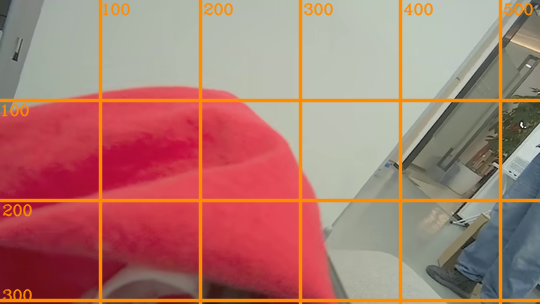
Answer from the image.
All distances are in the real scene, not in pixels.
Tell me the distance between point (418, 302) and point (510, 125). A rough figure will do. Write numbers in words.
Three thousand nine hundred fifty-six millimetres.
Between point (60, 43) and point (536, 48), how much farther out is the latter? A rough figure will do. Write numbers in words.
Three thousand three hundred eight millimetres.
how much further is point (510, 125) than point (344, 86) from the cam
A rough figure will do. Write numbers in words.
Three thousand thirty-nine millimetres.
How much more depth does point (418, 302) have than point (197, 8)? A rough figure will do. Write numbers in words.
One hundred seventy-eight millimetres.
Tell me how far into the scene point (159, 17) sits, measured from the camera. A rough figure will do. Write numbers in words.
Five hundred sixty-one millimetres.
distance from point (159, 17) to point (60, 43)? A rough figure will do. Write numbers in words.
One hundred fifty-four millimetres.
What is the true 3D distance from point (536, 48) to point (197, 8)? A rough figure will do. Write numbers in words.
Four thousand five hundred thirty-six millimetres.
